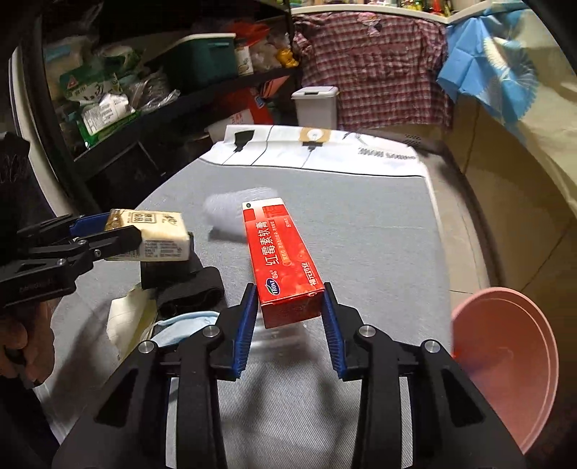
1. How far do you reckon pixel (383, 67) is from pixel (167, 104), in m?
1.002 metres
2. need distance pixel (300, 292) to pixel (288, 378)
I need it in m.
0.085 metres
3. How far does the camera sit from pixel (288, 378), in m?
0.140 metres
